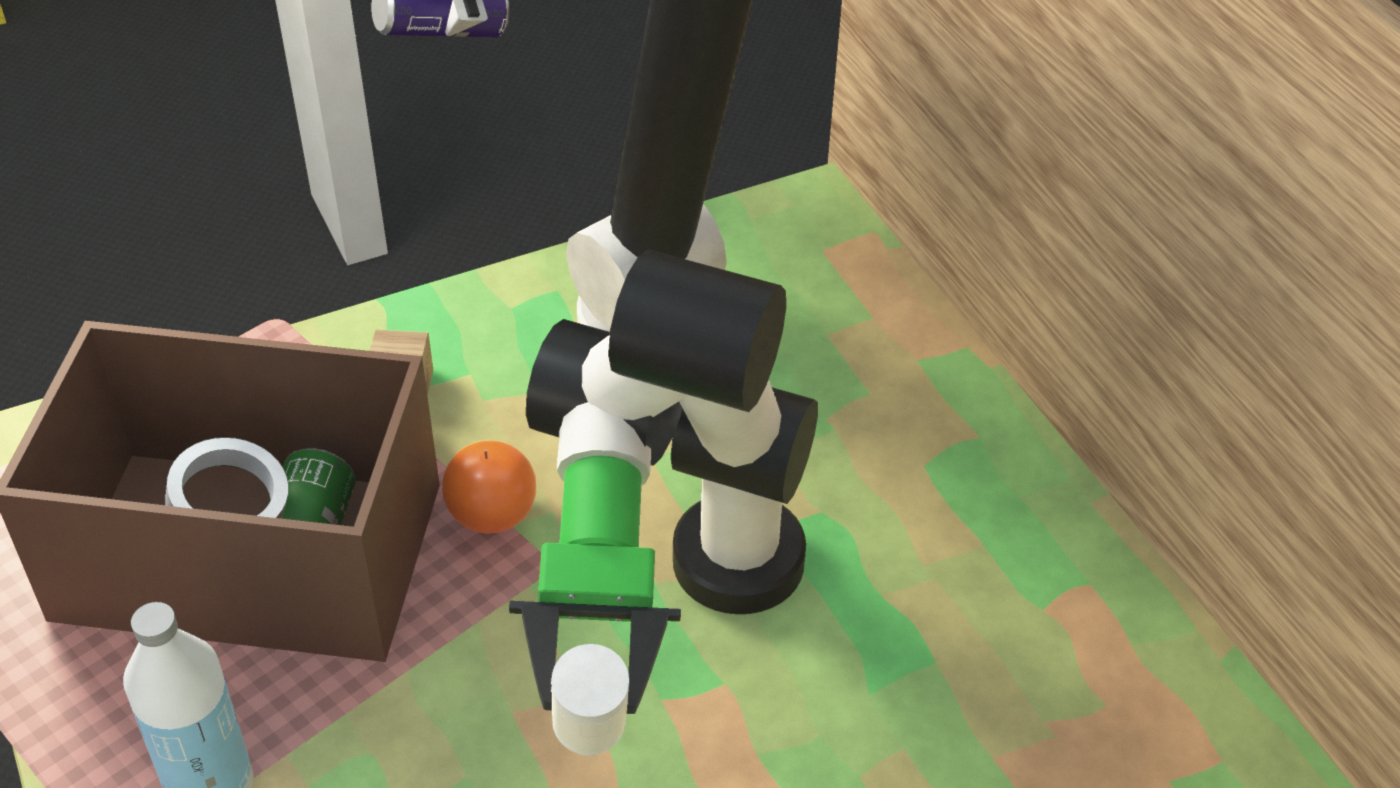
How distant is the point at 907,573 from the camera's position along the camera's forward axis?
157.4 centimetres

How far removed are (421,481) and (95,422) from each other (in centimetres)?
29.4

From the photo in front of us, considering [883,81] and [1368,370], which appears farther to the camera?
[883,81]

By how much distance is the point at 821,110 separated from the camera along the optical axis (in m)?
3.53

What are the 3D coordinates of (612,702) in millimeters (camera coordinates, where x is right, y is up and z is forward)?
(-58, -203, 1162)

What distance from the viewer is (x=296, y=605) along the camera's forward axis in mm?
1455

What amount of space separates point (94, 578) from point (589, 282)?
53.3 centimetres

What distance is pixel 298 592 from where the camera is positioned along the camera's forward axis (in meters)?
1.44

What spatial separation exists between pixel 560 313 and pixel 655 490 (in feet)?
0.84

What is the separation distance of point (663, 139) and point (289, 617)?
1.684 ft

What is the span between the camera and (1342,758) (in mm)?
1433

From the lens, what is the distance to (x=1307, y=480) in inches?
53.63

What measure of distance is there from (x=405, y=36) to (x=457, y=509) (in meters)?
2.32

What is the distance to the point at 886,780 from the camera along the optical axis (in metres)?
1.43

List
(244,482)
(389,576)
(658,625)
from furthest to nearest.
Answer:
1. (244,482)
2. (389,576)
3. (658,625)

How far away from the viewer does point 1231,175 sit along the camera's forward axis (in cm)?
133.2

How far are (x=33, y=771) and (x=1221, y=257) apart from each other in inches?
40.57

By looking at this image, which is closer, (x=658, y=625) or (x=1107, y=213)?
(x=658, y=625)

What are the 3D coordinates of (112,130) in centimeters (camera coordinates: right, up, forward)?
(-114.8, 51.5, 344.4)

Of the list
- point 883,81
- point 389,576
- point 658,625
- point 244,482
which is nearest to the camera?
point 658,625

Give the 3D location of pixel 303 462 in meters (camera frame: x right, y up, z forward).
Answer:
(-0.351, -0.061, 1.562)

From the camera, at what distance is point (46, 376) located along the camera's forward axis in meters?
2.98

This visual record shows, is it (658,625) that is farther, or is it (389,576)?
(389,576)
